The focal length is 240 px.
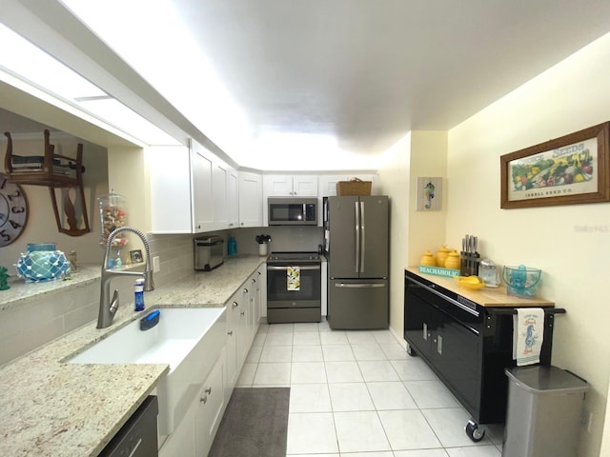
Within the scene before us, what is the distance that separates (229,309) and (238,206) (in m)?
1.79

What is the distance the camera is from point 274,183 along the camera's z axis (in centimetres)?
377

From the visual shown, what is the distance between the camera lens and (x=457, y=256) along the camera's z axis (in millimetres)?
2307

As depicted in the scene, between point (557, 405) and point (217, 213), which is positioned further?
point (217, 213)

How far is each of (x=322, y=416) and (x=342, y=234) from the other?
193 cm

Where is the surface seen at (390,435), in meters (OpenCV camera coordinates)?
(0.59, 1.43, 1.68)

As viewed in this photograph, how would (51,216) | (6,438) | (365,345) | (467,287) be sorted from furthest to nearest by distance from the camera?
1. (365,345)
2. (51,216)
3. (467,287)
4. (6,438)

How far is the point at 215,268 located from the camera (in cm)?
294

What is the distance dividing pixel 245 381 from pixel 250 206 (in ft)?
7.19

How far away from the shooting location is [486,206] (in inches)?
82.9

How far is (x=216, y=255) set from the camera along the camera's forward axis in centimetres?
297

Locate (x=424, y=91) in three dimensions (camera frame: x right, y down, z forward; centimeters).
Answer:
(89, -102, 182)

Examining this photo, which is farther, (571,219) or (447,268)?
(447,268)

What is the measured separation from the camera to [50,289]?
1201 mm

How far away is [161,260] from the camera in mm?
2129

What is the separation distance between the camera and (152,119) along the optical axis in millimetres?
1473

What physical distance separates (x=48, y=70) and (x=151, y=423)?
1436 millimetres

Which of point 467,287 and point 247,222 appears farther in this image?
point 247,222

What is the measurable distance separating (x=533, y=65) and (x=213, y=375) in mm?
2791

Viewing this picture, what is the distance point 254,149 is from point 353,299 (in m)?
2.48

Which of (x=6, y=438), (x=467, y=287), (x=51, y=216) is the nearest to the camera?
(x=6, y=438)

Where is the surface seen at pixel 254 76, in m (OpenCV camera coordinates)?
(-0.34, -1.01, 1.63)

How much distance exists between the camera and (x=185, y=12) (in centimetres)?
111
